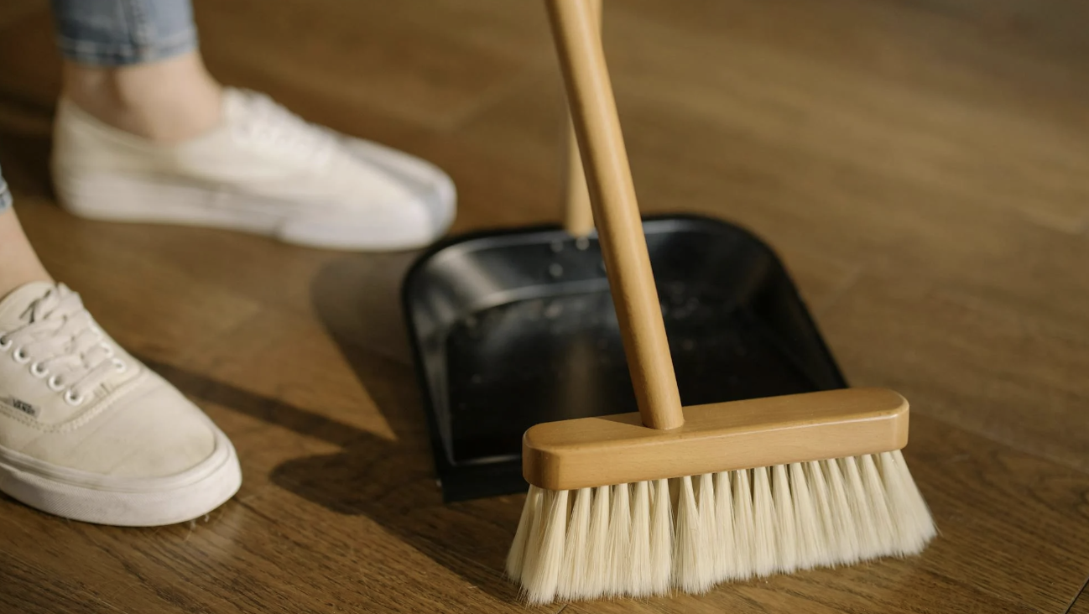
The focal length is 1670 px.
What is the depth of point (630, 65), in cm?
140.3
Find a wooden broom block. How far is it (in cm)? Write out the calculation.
Pixel: (715, 439)
Edges: (522, 460), (907, 417)
Size in the image = √((907 − 522)² + (460 − 417)²) = 387 px
Actual size ≈ 19.9 cm
Depth = focal length × actual size / size in the image = 1670 × 19.9 / 387 = 85.9 cm
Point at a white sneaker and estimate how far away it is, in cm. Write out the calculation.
Pixel: (255, 179)
Edges: (52, 157), (454, 203)
Size in the image = √((454 − 52)² + (203 − 157)²) = 405 px
Actual size ≈ 28.2 cm
Depth = focal length × actual size / size in the image = 1670 × 28.2 / 405 = 116.3 cm
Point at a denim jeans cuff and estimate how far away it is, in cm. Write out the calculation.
Pixel: (127, 49)
Edges: (62, 54), (196, 44)
Size in the image = √((196 − 62)² + (54 − 44)²) = 134 px
Actual size ≈ 8.9 cm
Depth = focal length × actual size / size in the image = 1670 × 8.9 / 134 = 110.9 cm
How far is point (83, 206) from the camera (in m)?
1.17
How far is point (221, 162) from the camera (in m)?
1.15
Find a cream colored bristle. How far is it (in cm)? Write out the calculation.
Pixel: (716, 529)
Edges: (510, 555), (924, 503)
Size in the image = √((924 − 510)² + (555 − 503)²) = 417 px
Actual size ≈ 22.1 cm
Depth = focal length × actual size / size in the image = 1670 × 22.1 / 417 = 88.5 cm
